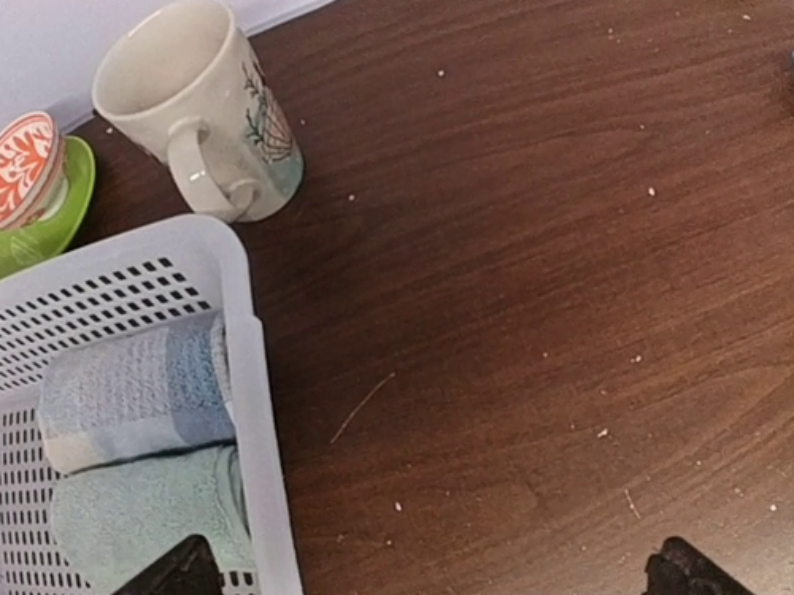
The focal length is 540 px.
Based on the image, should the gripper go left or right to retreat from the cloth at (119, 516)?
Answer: right
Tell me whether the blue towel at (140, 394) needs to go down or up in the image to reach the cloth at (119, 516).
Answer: down
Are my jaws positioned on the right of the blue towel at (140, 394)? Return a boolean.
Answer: true
